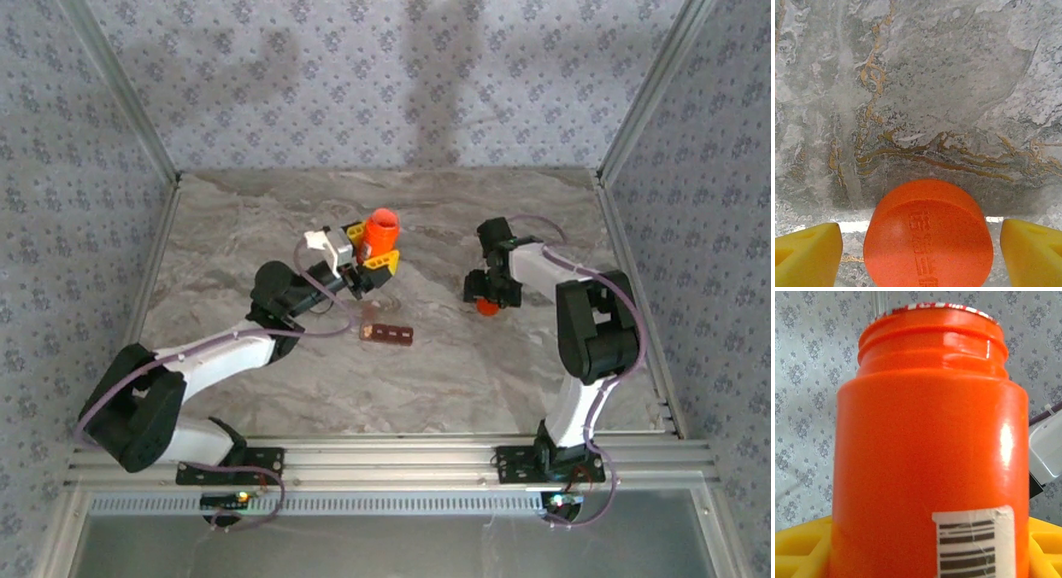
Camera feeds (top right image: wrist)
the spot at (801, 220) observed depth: 109 millimetres.
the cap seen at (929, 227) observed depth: 84 millimetres.
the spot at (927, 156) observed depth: 98 millimetres.
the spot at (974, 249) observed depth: 85 millimetres.
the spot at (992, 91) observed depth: 90 millimetres.
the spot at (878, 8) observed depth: 85 millimetres.
